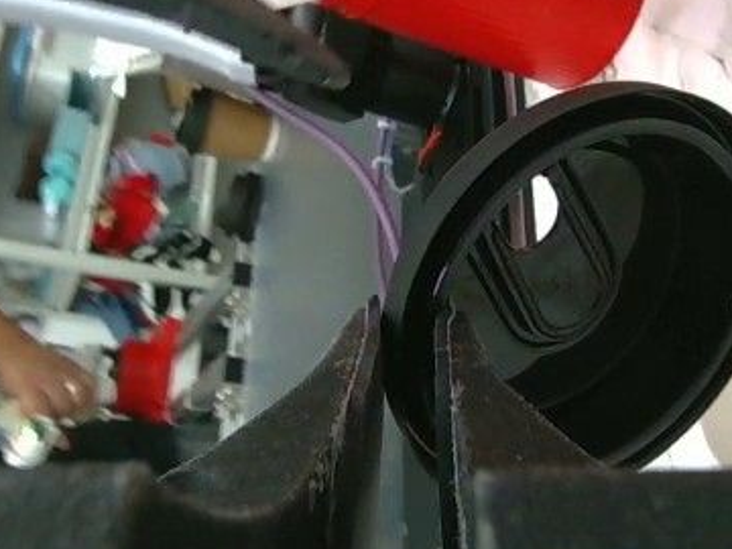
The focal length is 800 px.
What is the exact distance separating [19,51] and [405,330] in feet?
7.892

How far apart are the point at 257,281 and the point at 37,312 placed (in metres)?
1.656

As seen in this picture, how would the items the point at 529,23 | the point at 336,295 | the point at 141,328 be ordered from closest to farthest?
the point at 529,23, the point at 336,295, the point at 141,328

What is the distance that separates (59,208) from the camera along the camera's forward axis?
2265mm

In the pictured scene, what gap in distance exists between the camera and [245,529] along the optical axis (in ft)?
0.150

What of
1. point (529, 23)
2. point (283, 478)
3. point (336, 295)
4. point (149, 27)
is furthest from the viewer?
point (336, 295)

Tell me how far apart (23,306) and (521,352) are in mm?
2475

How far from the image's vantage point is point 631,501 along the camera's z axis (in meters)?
0.033

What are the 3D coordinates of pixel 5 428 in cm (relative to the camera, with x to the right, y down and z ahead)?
(-47.2, 20.0, 111.5)

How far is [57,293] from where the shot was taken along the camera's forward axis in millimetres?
2363

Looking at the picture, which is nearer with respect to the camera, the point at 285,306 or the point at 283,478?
the point at 283,478

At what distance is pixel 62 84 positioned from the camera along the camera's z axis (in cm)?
228.9

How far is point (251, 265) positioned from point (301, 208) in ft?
0.563

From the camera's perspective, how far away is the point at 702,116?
14.5 centimetres

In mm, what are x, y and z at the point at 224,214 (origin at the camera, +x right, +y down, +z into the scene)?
(-176, -77, 1026)

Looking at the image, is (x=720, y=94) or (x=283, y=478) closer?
(x=283, y=478)

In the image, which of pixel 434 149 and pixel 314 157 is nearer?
pixel 434 149

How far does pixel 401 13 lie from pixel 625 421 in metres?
0.270

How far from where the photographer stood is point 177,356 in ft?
3.900

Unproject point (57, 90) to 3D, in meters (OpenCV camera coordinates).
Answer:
(-0.858, -0.518, 2.292)

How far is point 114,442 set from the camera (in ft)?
3.666

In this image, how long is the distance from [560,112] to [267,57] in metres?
0.074

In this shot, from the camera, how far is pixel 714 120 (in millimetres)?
145
